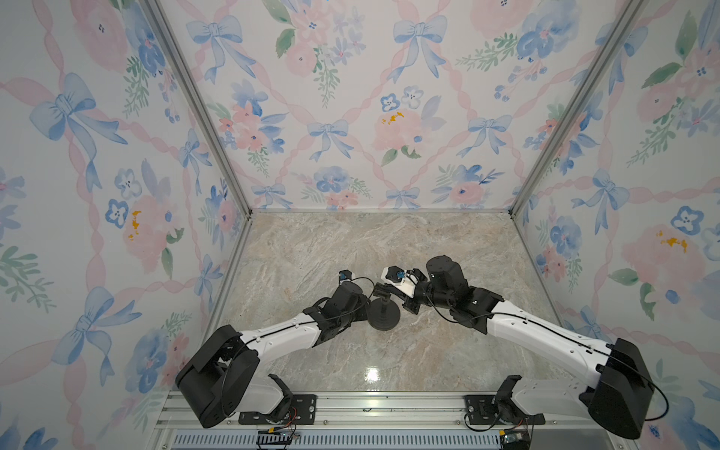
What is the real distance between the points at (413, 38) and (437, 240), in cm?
68.5
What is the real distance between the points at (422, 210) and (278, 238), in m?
0.633
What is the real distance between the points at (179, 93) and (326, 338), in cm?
82.4
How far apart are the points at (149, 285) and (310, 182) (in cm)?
65.8
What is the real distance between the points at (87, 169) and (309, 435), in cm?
76.9
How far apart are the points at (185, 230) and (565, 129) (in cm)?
126.3
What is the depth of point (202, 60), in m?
0.809
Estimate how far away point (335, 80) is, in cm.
86.0
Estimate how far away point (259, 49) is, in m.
0.795
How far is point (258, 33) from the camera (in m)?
0.762
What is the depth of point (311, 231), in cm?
115.6
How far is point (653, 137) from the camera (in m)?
0.666
